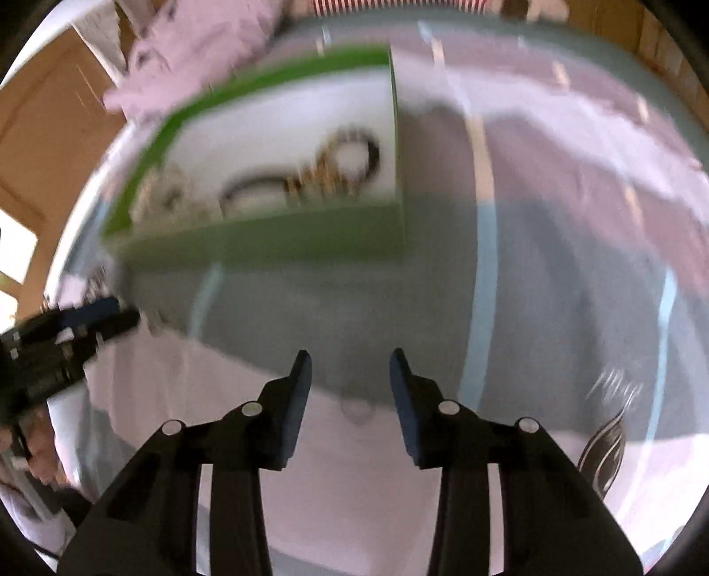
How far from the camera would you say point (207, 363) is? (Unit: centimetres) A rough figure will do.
19 centimetres.
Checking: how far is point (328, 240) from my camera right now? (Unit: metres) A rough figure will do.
0.16 metres.
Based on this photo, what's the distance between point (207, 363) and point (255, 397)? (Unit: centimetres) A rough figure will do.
5 centimetres.
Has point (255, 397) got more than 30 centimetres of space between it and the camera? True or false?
False.
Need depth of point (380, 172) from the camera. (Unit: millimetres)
210 millimetres.
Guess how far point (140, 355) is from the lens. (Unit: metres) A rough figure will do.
0.21 metres.
